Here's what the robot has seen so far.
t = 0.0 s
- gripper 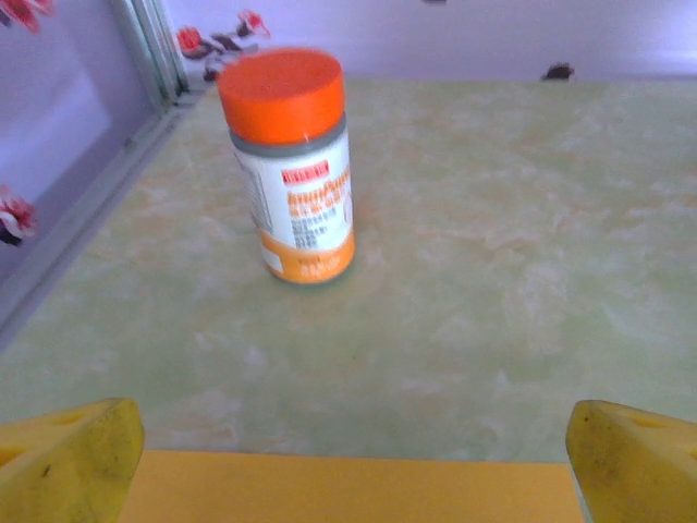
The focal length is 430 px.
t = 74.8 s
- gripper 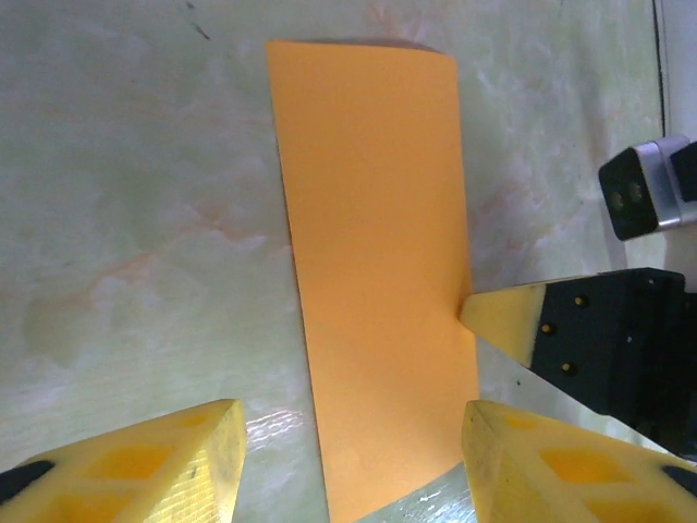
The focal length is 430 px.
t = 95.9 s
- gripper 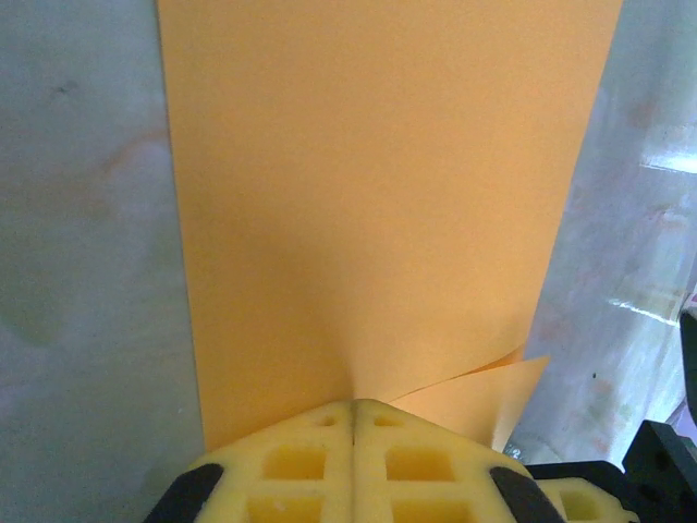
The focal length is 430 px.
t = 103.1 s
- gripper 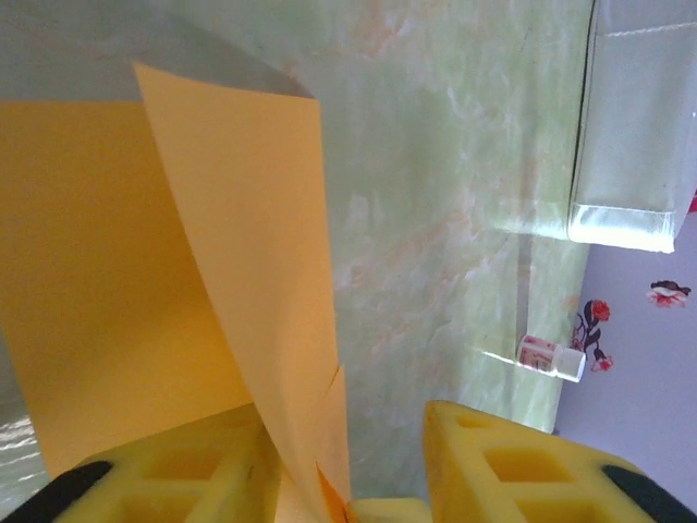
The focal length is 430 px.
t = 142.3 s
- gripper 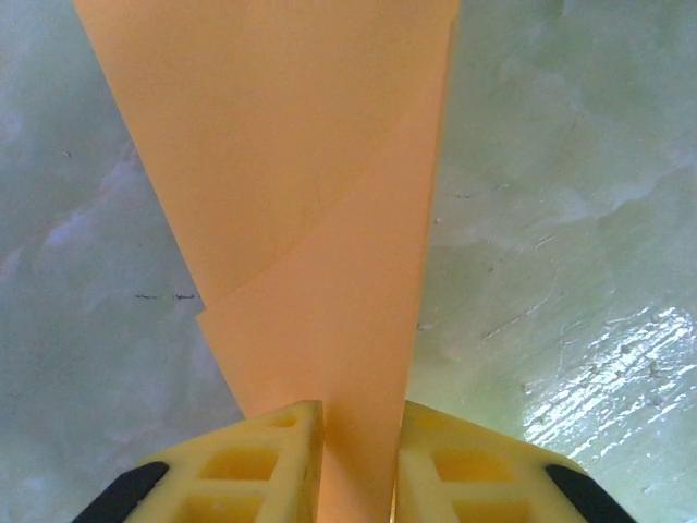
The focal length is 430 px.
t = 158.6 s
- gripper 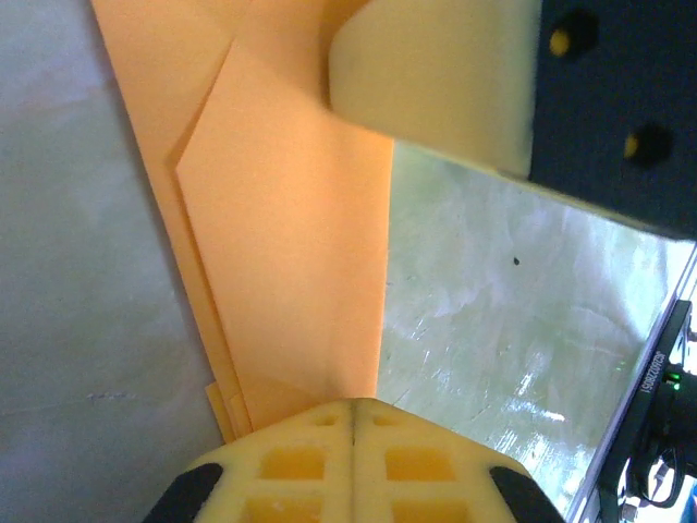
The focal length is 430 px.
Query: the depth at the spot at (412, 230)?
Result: Roughly 0.106 m.
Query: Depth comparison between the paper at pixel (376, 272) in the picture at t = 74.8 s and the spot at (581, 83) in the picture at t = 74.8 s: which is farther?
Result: The spot at (581, 83) in the picture at t = 74.8 s, by depth.
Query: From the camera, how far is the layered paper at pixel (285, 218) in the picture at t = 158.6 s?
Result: It's 0.077 m away.
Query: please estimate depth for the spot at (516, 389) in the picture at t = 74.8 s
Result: Somewhere near 0.265 m.
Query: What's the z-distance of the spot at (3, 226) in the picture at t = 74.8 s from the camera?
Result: I'd say 0.110 m.
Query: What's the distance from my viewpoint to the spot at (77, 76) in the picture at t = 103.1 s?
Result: Estimated at 0.089 m.
